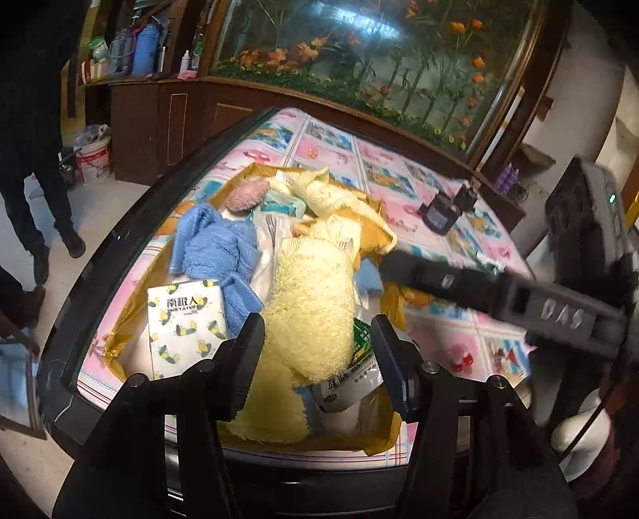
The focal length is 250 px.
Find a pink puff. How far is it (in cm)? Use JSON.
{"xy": [246, 194], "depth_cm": 23.9}
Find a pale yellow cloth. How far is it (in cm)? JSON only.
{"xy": [320, 192], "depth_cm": 27.3}
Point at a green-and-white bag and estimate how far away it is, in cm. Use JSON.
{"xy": [352, 379], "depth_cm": 14.7}
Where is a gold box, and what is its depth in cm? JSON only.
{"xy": [120, 343], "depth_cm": 10.9}
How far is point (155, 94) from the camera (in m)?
0.895
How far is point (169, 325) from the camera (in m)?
0.129
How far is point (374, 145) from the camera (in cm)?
67.9
